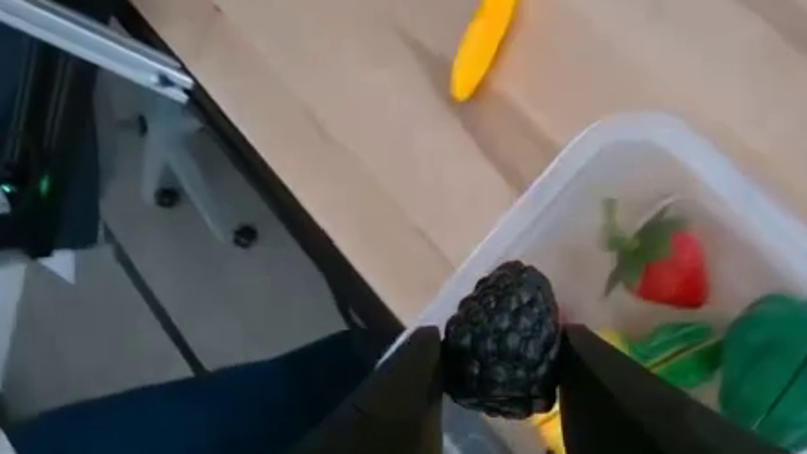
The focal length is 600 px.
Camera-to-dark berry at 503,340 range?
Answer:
~9.7 centimetres
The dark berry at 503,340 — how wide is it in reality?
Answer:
~2.0 centimetres
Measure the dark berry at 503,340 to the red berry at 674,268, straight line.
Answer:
~13.4 centimetres
